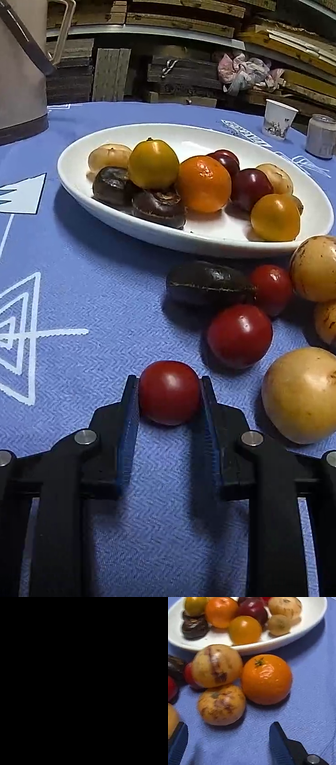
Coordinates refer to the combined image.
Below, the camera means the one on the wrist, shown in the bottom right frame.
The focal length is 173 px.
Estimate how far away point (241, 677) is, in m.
0.147
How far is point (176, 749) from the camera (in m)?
0.092
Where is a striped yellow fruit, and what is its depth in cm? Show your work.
Position in the image: (221, 704)
Edges: (198, 711), (246, 701)
Span in the image = sqrt((246 - 198)^2 + (711 - 701)^2) = 49 px
True span: about 3.9 cm
Distance from the camera = focal length * true span / span in the image = 173 * 3.9 / 49 = 13.8 cm
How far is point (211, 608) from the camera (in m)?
0.217
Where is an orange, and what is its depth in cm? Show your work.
Position in the image: (266, 679)
Edges: (240, 680), (292, 680)
Span in the image = 292 - 240 = 52 px
True span: about 4.4 cm
Distance from the camera = focal length * true span / span in the image = 173 * 4.4 / 52 = 14.6 cm
